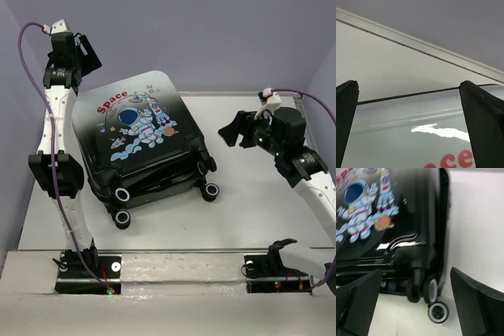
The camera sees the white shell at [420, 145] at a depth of 0.247 meters.
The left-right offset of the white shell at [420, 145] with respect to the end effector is 0.011 meters to the right.
